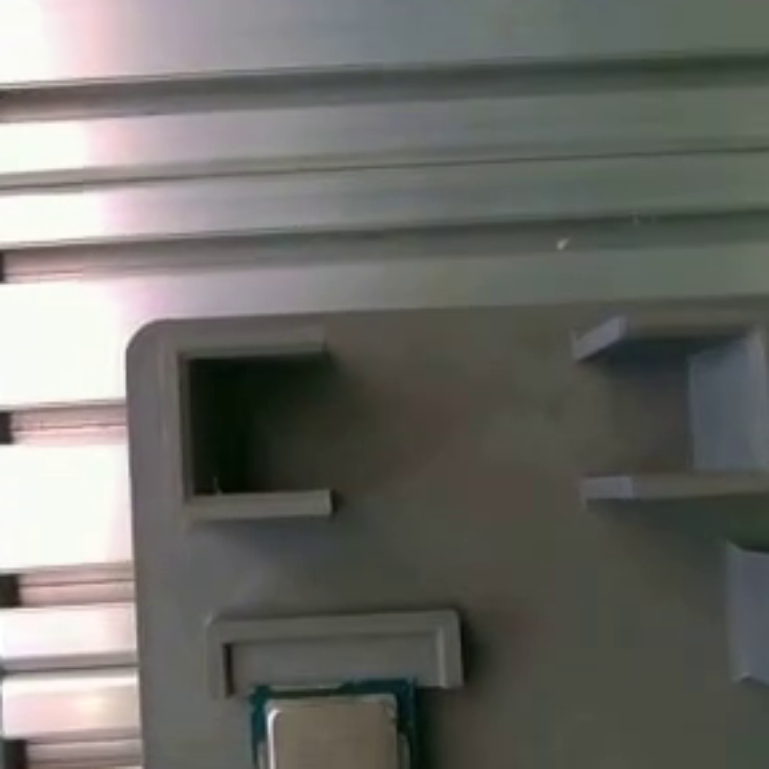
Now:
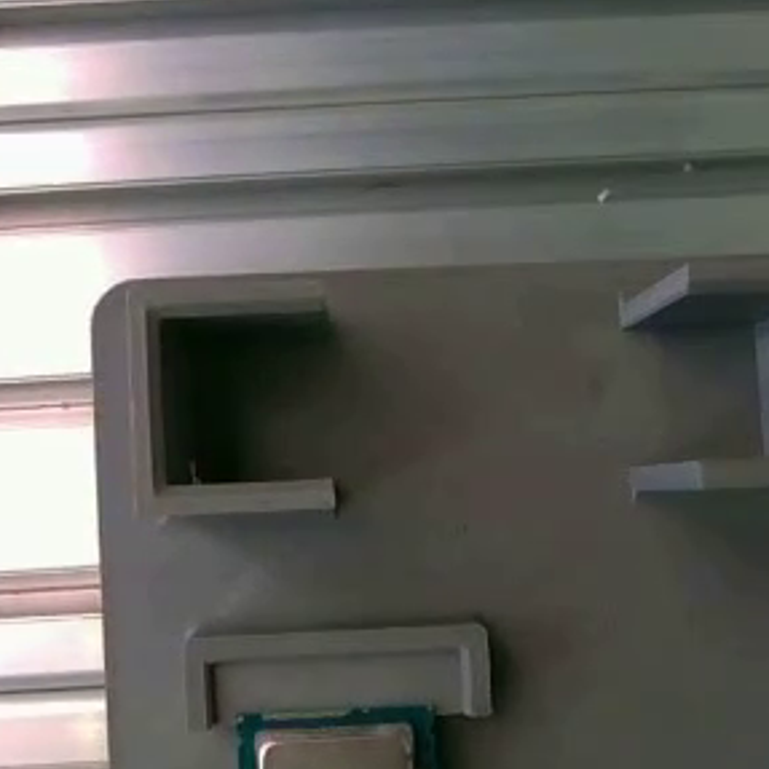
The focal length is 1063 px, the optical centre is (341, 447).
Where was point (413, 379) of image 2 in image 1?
[399, 404]
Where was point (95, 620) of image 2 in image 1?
[129, 608]
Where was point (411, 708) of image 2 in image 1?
[394, 681]
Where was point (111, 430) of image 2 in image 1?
[145, 449]
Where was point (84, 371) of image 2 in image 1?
[119, 396]
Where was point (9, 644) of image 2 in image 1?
[55, 628]
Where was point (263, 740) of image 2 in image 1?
[272, 708]
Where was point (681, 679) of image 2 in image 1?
[625, 658]
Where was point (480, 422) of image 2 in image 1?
[456, 440]
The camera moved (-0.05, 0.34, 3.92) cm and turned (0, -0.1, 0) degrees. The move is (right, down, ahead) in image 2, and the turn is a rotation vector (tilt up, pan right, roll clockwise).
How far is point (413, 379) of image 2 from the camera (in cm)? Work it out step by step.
Match in image 1: (399, 404)
Lens distortion: small
Without the rotation = (399, 404) rotated by (0, 0.1, 0) degrees = (401, 404)
Parallax in y = 404 - 379 = 25 px
Pixels from centre = 404 - 447 = -43 px
Depth = (focal length * move down - pixels from centre * move ahead) / parallax = (1063 * 0.34 - (-43) * 3.92) / 25 = (361.42 - (-168.56)) / 25 = 529.98 / 25 = 21.2 cm
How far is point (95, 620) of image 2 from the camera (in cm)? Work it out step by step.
Match in image 1: (129, 608)
Lens distortion: small
Without the rotation = (129, 608) rotated by (0, 0.1, 0) degrees = (131, 608)
Parallax in x = 131 - 95 = 36 px
Pixels from centre = 131 - 341 = -210 px
Depth = (focal length * move right - pixels from centre * move ahead) / parallax = (1063 * (-0.05) - (-210) * 3.92) / 36 = (-53.15 - (-823.2)) / 36 = 770.05 / 36 = 21.4 cm
